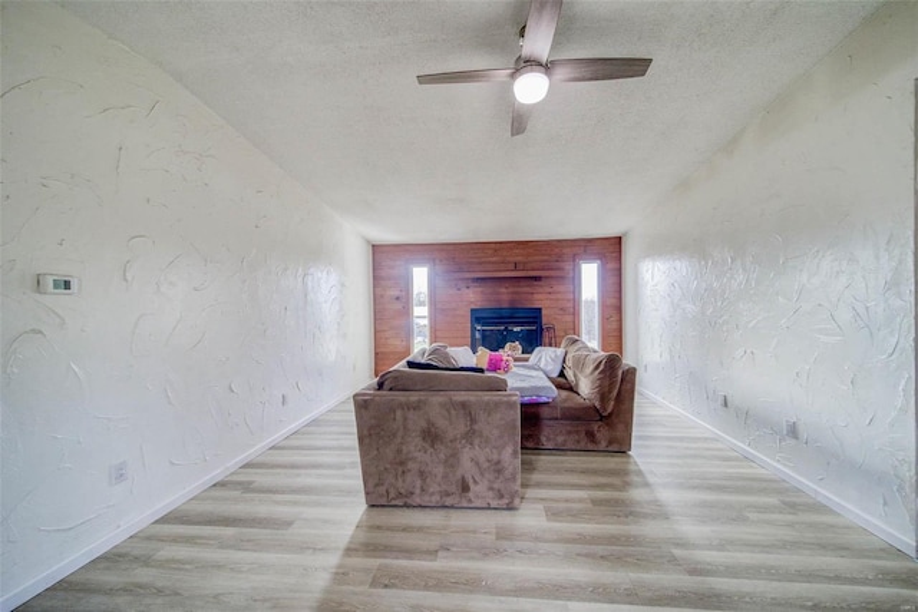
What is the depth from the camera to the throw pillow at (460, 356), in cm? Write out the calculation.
Edge pixels: (450, 355), (475, 355)
Real size parallel to the image plane ≈ 31.4 cm
Size in pixels = 475 - 450 = 25 px
Focal length ≈ 330 px
Distance = focal length · real size / size in pixels = 330 · 31.4 / 25 = 414.5 cm
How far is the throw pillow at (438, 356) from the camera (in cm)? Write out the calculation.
Edge pixels: (423, 354), (458, 365)
Real size parallel to the image plane ≈ 34.2 cm
Size in pixels = √((458 - 423)² + (365 - 354)²) = 37 px
Distance = focal length · real size / size in pixels = 330 · 34.2 / 37 = 305.0 cm
